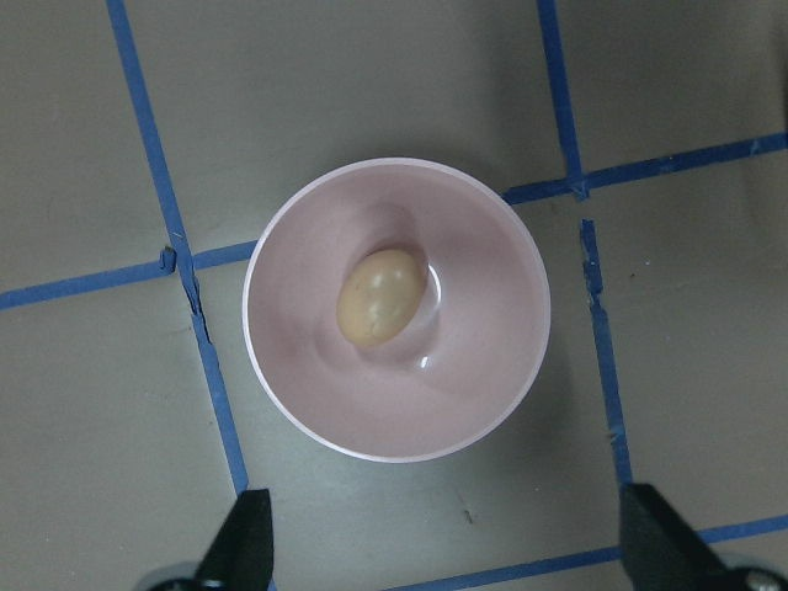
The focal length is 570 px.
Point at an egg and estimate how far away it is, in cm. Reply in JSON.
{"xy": [378, 301], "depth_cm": 30.3}
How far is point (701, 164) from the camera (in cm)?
33.2
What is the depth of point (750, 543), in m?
0.37
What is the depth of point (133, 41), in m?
0.32
